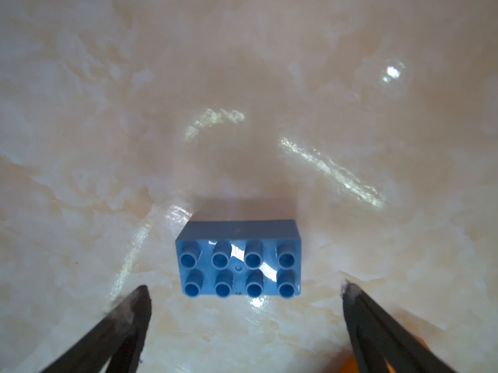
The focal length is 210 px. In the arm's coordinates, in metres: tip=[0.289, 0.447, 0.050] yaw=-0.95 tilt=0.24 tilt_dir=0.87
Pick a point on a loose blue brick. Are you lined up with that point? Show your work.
Loose blue brick: at (238, 258)
Spot straight below the gripper: (243, 289)
Gap right in the image ≈ -0.004 m
Gap up in the image ≈ 0.014 m
Image right, in the arm's axes = (cos(yaw), sin(yaw)) = (cos(-0.95), sin(-0.95)) = (0.582, -0.813)
Image up, in the arm's axes = (-sin(yaw), cos(yaw)) = (0.813, 0.582)
Move = gap right × image right + gap up × image up = -0.004 × (0.582, -0.813) + 0.014 × (0.813, 0.582) = (0.009, 0.011) m
Goal = tip + move = (0.289, 0.447) + (0.009, 0.011) = (0.298, 0.458) m
Distance to move = √(0.009² + 0.011²) = 0.014 m
Lined up (within 0.02 m)? 0.014 < 0.02, so yes
